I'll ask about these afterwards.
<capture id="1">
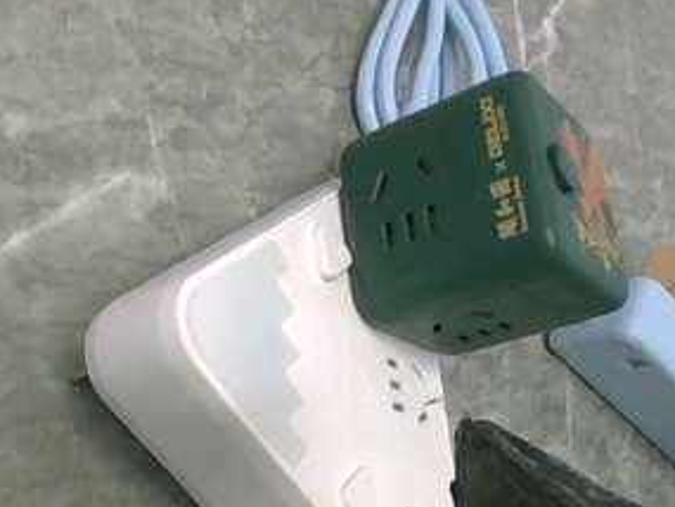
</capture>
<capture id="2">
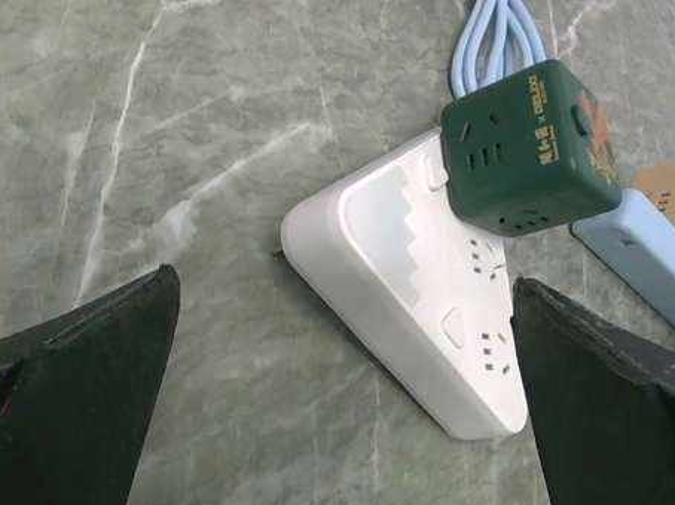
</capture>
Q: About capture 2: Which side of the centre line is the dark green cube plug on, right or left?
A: right
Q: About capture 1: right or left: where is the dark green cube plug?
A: right
